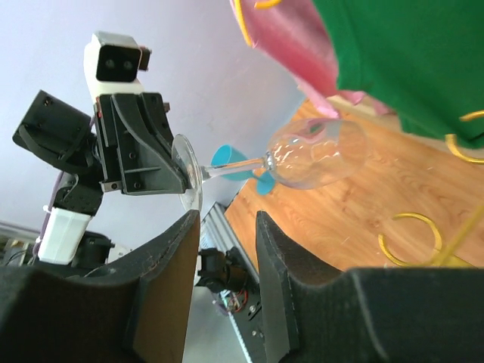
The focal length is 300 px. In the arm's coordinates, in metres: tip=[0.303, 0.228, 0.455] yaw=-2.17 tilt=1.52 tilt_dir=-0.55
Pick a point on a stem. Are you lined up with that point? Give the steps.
Stem: pixel (209, 172)
Where the gripper would land if lowered vertically: (468, 327)
Offset right in the image ≈ -0.059 m
Offset up in the image ≈ 0.079 m
Image right, in the arm's axes = (cos(yaw), sin(yaw)) = (cos(-2.17), sin(-2.17)) = (-0.564, -0.826)
Image up, in the arm's axes = (-sin(yaw), cos(yaw)) = (0.826, -0.564)
Move = offset right * image right + offset up * image up = -0.059 * (-0.564, -0.826) + 0.079 * (0.826, -0.564) = (0.099, 0.004) m
New position = tip + move = (0.303, 0.228) + (0.099, 0.004) = (0.402, 0.232) m
Length of the move = sqrt(0.099^2 + 0.004^2) = 0.099 m
Lined up (within 0.02 m)? 0.099 >= 0.02, so no
